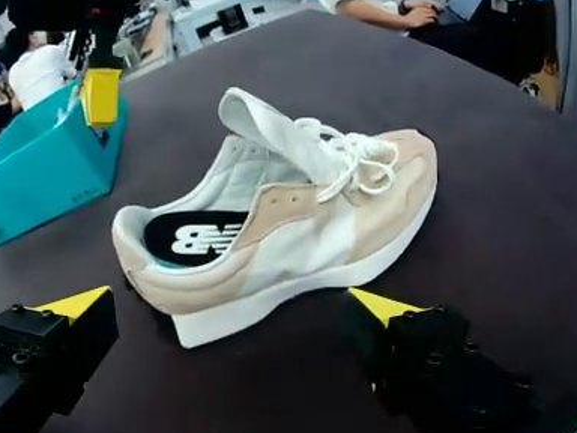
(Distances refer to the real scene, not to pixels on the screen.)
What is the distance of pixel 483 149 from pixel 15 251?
0.711 metres

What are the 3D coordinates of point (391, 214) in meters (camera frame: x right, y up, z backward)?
(0.079, 0.000, -0.234)

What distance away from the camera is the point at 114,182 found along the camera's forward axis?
46.2 cm

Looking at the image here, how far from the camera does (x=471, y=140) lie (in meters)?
0.332

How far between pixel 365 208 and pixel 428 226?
90 mm

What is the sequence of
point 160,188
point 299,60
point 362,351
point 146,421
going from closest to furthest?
point 362,351 → point 146,421 → point 160,188 → point 299,60

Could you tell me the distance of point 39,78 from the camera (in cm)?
115.9

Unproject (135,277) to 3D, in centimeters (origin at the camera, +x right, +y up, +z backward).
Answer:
(-10.1, -4.4, -19.6)

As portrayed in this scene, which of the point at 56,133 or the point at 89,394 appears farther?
the point at 56,133

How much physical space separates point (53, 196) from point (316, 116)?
433 mm

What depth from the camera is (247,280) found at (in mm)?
207

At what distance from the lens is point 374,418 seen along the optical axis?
0.600ft

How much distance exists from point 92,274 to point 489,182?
0.461m

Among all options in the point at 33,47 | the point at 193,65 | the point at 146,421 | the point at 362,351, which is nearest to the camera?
the point at 362,351

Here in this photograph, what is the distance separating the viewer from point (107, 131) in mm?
499

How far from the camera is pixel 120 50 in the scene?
2015 mm

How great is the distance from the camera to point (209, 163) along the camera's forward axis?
0.431 m

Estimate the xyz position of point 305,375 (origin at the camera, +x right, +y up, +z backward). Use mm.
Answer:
(17, -118, -218)

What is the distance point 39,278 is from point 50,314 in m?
0.404

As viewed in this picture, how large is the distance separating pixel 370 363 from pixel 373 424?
5.41 inches

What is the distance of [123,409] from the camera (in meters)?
0.211

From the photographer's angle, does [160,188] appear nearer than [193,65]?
Yes

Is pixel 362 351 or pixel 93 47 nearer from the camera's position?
pixel 362 351
